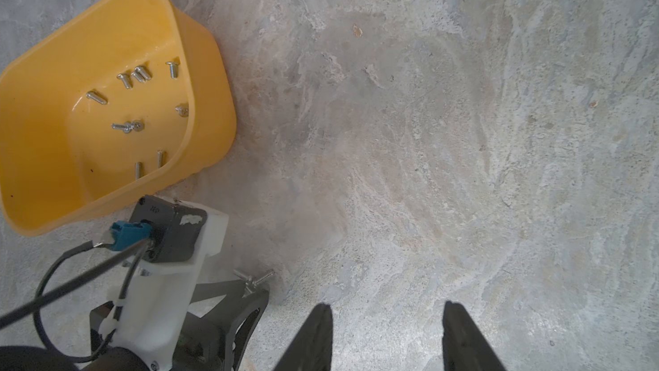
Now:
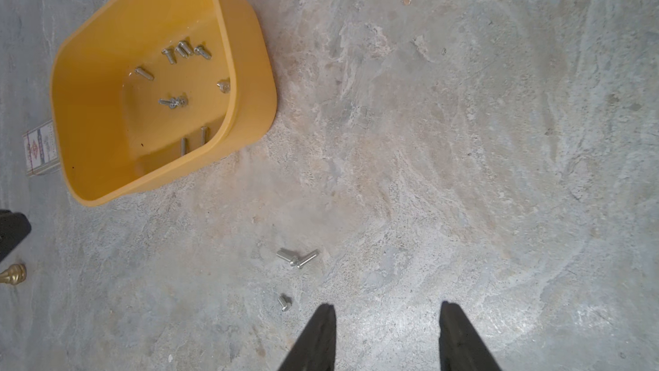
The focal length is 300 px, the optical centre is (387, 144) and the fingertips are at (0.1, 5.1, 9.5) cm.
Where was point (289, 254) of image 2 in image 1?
[248, 275]
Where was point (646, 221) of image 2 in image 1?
[563, 222]
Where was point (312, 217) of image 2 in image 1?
[271, 236]
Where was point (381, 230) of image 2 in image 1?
[339, 245]
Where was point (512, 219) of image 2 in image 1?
[455, 226]
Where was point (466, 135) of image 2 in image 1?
[413, 153]
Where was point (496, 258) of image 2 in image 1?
[443, 263]
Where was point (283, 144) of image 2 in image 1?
[242, 166]
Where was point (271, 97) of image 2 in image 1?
[231, 120]
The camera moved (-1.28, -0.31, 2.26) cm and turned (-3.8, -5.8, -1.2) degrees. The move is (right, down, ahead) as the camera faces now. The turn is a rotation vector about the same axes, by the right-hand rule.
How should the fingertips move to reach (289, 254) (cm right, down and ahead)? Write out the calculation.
Match in image 1: (248, 275)
Lens distortion: small
Without the rotation = (248, 275) rotated by (3.8, 5.8, 1.2) degrees = (284, 245)
Parallax in y = 245 - 254 = -9 px, too small to triangulate
Estimated depth ≈ 29.4 cm
Right of the camera ≈ -9.6 cm
Down from the camera ≈ 10.0 cm
From the fingertips = (right, down, depth) - fingertips = (-9.6, 10.0, 29.4) - (0.1, 5.1, 9.5) = (-9.7, 4.9, 19.9) cm
Is that point where the fingertips would close? no
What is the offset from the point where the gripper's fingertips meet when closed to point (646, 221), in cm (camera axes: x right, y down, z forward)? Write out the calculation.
Match in image 1: (563, 222)
Lens distortion: small
Without the rotation = (563, 222) rotated by (3.8, 5.8, 1.2) degrees = (602, 210)
Parallax in x = 602 - 646 = -44 px
Pixels from centre = 602 - 387 = 215 px
Depth = (focal length × move right - pixels from centre × move ahead) / parallax = (300 × (-1.28) - 215 × 2.26) / (-44) = (-384 - 485.9) / (-44) = -869.9 / (-44) = 19.8 cm
Right of the camera ≈ 17.1 cm
Down from the camera ≈ 4.7 cm
From the fingertips = (right, down, depth) - fingertips = (17.1, 4.7, 19.8) - (0.1, 5.1, 9.5) = (17.0, -0.4, 10.3) cm
Is that point where the fingertips would close? no
